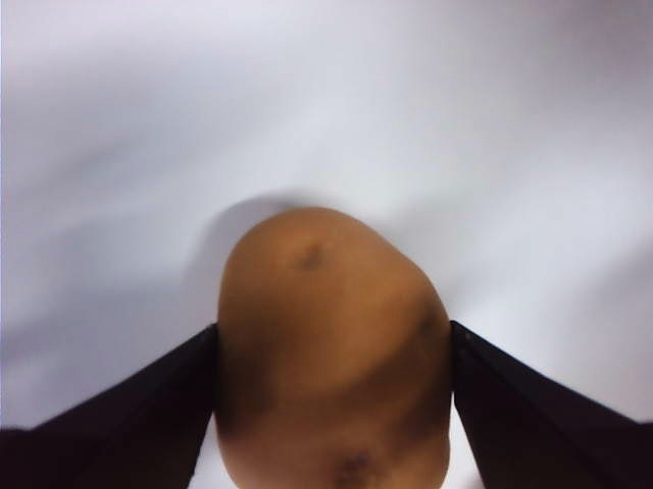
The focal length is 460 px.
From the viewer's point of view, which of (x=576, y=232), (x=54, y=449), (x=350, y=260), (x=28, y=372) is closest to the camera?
(x=54, y=449)

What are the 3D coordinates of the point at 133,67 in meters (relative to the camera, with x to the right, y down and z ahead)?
(-0.072, -0.064, 0.168)

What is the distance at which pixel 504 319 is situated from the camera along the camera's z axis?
0.594 ft

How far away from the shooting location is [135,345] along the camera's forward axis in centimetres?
15.9

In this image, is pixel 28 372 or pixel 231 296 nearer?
pixel 231 296

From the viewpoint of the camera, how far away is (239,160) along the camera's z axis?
6.58 inches

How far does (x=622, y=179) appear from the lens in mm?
183

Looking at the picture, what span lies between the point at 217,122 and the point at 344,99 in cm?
4.6

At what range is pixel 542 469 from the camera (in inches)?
3.26

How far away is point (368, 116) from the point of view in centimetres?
16.7

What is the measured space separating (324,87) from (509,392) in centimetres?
11.9

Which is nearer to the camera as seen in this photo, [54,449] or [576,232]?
[54,449]

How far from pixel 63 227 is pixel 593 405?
0.160 metres

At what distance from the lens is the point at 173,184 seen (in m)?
0.166

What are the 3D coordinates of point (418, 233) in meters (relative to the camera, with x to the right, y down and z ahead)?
(0.032, -0.004, 0.174)

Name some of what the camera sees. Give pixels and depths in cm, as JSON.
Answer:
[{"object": "potato", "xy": [332, 347], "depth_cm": 10.7}]

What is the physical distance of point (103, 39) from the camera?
167 mm

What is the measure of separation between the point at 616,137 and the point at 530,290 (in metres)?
0.069
